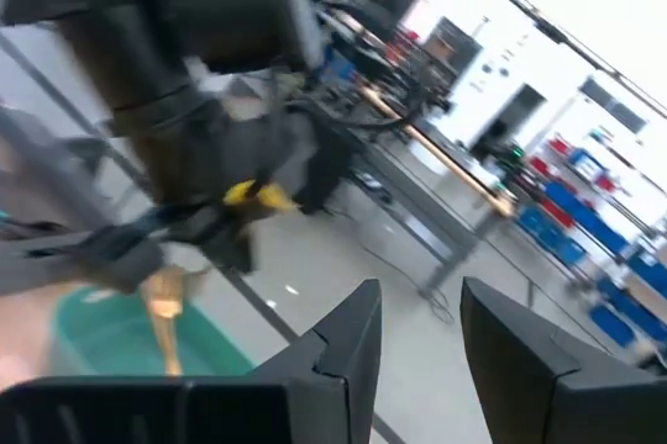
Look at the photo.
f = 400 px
(1) how far ahead along the gripper direction is the teal bin at x=95, y=323
Use a full sentence.
Solution: Counting only the direction the gripper points, the teal bin at x=95, y=323 is ahead of the jaw tips by 231 mm.
(2) Q: in the gripper's frame, how should the end effector translate to align with the teal bin at x=95, y=323? Use a full sentence.
Solution: To aim the arm at the teal bin at x=95, y=323, jog it 295 mm to the left and 171 mm down.
(3) How far sideways must you move the gripper to be aligned with the gold utensil at x=162, y=307? Use a full sentence.
Solution: Laterally, the gold utensil at x=162, y=307 lies away from the gripper tips by 239 mm to the left.
(4) Give me the range from the camera to the gold utensil at x=162, y=307. Use a full sentence.
Solution: The gold utensil at x=162, y=307 has a depth from the camera of 403 mm.
(5) The gold utensil at x=162, y=307 relative to the end effector axis, up/down, as seen from the wrist camera? Use a full sentence.
Solution: The tool-frame vertical offset from the gripper line to the gold utensil at x=162, y=307 comes out to 165 mm down.
